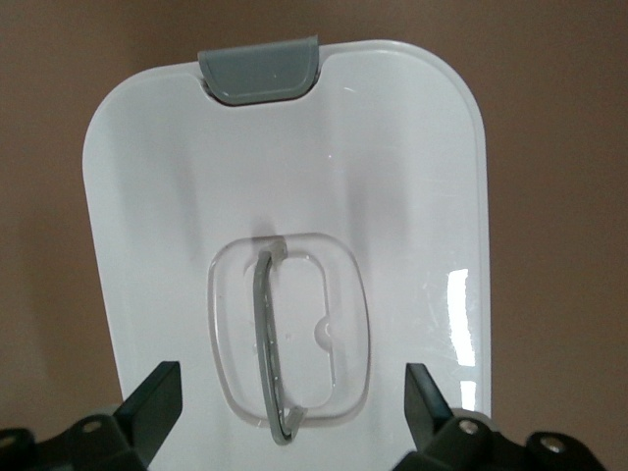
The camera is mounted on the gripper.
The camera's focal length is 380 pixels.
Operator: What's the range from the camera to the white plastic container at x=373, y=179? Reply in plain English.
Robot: The white plastic container at x=373, y=179 is at a depth of 20.7 centimeters.
